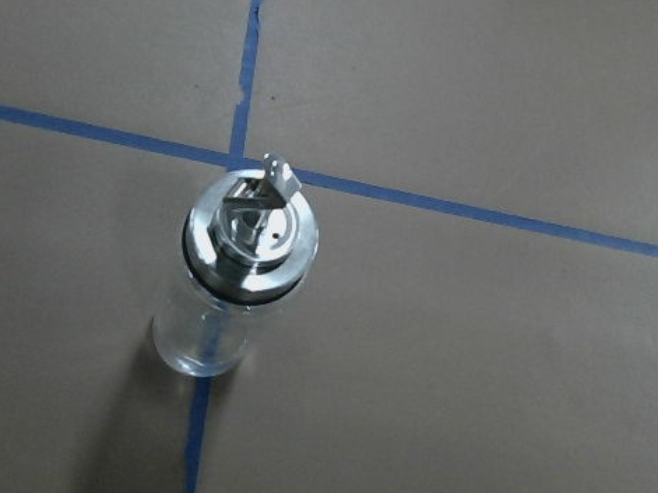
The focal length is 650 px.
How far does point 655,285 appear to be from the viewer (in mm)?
525

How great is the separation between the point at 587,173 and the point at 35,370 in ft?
1.442

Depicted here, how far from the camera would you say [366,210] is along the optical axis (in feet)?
1.512

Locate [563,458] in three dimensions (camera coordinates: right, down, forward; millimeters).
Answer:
(161, 146, 446)

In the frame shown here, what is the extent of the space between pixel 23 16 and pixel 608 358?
1.569 ft

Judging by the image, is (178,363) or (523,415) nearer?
(178,363)

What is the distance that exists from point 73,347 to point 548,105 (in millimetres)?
418

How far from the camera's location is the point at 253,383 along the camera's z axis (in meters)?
0.394

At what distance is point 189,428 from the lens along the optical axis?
373 millimetres

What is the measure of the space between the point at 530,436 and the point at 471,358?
0.066 metres

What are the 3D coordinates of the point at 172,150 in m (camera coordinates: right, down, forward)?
(-0.104, -0.064, 0.428)

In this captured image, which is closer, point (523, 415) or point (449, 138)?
point (523, 415)

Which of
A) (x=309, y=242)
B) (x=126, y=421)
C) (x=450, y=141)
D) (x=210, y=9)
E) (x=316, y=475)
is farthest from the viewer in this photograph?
(x=450, y=141)

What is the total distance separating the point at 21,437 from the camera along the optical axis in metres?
0.343

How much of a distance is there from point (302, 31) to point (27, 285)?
0.273 meters

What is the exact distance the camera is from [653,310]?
515 millimetres

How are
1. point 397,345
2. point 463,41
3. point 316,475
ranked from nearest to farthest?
point 316,475 → point 397,345 → point 463,41

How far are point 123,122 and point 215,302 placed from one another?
0.216 m

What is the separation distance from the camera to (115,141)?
1.370 ft

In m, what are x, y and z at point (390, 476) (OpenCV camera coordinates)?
(0.038, 0.144, 0.402)

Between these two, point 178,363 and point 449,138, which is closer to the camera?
point 178,363

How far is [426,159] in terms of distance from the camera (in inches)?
19.39

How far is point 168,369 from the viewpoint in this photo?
38.0 centimetres
